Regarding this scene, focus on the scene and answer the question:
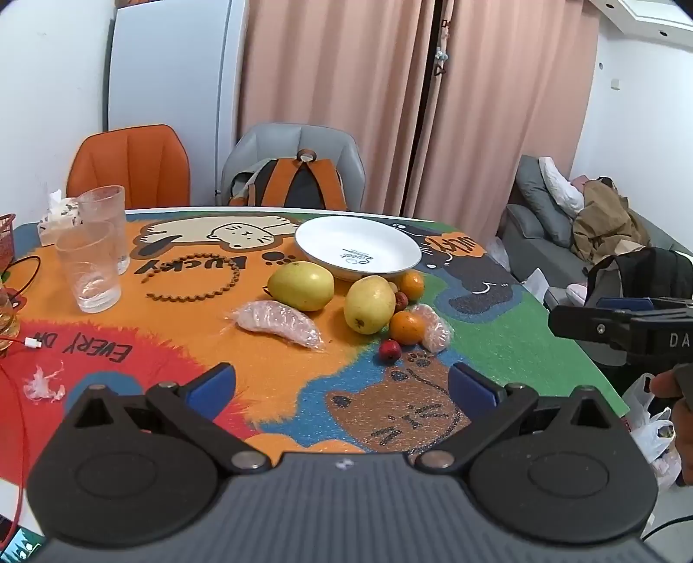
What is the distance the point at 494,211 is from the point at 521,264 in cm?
43.8

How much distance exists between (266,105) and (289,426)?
1.637 m

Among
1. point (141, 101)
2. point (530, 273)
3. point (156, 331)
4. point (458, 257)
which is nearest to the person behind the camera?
point (156, 331)

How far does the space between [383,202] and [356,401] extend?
5.549ft

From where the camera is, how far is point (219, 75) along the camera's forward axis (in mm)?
949

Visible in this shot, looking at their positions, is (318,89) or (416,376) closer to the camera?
(416,376)

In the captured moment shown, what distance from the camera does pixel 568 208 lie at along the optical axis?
5.823ft

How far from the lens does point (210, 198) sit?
119.1 cm

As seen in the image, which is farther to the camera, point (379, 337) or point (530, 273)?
point (530, 273)

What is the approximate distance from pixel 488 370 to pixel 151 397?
370 millimetres

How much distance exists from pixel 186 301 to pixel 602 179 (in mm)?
2794

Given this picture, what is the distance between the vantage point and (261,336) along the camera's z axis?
0.355 metres

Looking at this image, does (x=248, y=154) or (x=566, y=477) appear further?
(x=248, y=154)

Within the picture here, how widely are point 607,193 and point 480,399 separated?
97.82 inches

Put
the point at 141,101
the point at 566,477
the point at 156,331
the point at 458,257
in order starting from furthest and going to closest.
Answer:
1. the point at 141,101
2. the point at 458,257
3. the point at 156,331
4. the point at 566,477

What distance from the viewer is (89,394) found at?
7.2cm

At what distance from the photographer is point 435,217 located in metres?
1.986

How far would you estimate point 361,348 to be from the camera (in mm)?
365

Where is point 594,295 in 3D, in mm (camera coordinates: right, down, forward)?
(902, 26, 900)

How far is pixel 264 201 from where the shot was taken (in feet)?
2.898

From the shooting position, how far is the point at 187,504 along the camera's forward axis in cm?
4.3

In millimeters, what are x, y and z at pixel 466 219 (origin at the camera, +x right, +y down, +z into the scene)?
(846, -474, 2067)

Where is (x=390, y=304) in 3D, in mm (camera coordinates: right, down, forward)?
(55, 19, 372)
